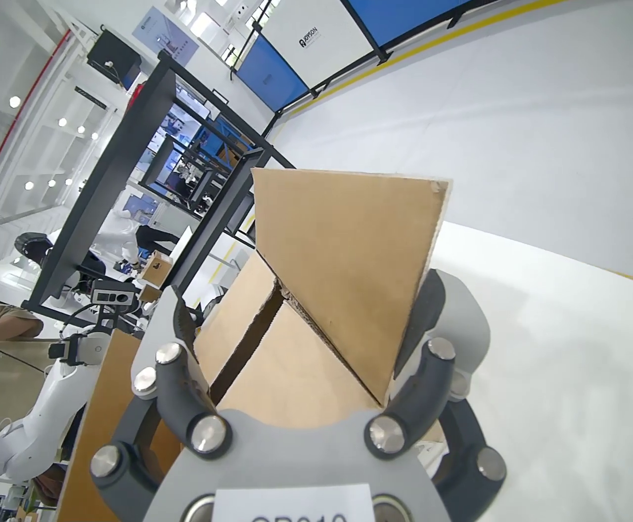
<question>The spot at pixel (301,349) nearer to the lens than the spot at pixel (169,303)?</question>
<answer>no</answer>
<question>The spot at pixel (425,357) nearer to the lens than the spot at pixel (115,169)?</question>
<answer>yes</answer>
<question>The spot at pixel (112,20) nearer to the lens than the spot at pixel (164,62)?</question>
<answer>no</answer>
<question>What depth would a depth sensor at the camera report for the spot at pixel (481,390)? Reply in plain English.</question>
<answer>Along the camera's viewing axis, the spot at pixel (481,390) is 21.9 cm out.</answer>
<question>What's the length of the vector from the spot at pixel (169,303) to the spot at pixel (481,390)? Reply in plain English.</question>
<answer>distance from the spot at pixel (169,303) to the spot at pixel (481,390) is roughly 27.4 cm</answer>
